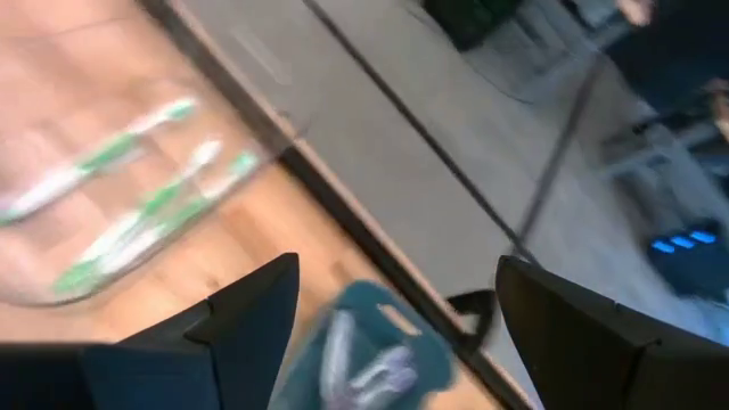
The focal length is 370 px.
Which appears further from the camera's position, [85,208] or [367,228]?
[367,228]

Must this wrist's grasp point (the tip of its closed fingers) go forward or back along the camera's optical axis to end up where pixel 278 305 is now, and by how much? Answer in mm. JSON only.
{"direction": "back", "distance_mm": 22}

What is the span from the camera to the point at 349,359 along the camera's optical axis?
0.369 meters

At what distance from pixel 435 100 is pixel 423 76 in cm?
17.2

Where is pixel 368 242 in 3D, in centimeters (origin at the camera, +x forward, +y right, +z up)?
(44.0, 0.4, -4.2)

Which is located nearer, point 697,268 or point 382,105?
point 382,105

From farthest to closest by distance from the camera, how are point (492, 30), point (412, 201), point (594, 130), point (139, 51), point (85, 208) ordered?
point (594, 130)
point (492, 30)
point (412, 201)
point (139, 51)
point (85, 208)

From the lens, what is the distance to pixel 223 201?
373mm

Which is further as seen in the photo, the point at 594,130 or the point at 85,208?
the point at 594,130

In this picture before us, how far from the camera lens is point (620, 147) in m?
3.367

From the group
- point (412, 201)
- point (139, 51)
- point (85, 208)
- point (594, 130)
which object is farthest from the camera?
point (594, 130)

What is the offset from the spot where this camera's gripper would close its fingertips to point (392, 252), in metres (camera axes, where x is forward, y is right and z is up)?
(0.338, 0.023, -0.037)

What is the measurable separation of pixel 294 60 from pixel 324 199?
1474 mm

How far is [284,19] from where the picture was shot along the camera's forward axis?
5.842 ft

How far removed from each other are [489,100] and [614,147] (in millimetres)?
1696

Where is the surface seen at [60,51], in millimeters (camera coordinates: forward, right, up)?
(342, -283, 144)

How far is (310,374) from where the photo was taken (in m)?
0.350

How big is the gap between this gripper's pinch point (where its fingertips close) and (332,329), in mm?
267

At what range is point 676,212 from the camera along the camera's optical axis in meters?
3.286

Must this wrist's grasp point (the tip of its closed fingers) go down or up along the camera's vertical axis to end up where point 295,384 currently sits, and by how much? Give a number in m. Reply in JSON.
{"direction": "down", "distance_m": 0.146}

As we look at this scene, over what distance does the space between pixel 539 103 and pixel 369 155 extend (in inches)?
76.50

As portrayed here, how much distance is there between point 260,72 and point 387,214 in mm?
1255

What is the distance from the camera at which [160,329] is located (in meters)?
0.062

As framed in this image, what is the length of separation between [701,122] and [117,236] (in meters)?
3.587

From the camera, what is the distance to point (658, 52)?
364.6cm

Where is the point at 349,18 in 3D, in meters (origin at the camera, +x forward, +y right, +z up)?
(2.070, -0.088, 1.055)

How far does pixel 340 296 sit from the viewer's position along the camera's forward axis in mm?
315
